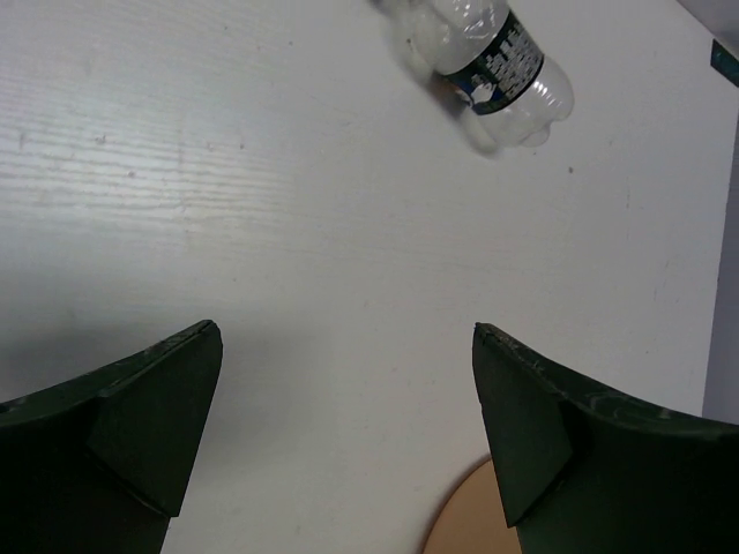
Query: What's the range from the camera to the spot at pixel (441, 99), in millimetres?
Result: 322 mm
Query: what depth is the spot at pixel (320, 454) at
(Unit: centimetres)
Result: 29.3 cm
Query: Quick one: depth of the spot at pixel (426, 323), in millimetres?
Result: 334 mm
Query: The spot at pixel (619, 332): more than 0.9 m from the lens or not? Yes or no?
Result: no
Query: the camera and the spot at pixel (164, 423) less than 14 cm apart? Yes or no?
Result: yes
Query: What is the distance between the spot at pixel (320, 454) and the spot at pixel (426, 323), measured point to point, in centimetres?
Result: 11.8 cm
